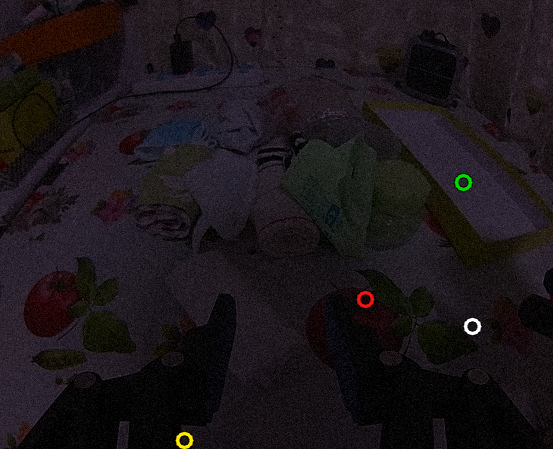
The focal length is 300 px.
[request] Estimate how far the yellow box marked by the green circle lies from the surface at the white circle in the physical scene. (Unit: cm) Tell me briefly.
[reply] approx 20.1 centimetres
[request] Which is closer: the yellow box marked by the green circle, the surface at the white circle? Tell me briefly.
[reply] The surface at the white circle, I think.
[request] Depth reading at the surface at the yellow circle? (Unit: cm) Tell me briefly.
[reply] Depth: 13.5 centimetres.
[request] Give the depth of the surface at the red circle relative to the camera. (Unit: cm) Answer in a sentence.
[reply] Its depth is about 20.8 centimetres.
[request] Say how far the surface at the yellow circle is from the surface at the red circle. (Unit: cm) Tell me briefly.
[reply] Around 15.6 centimetres, point to point.
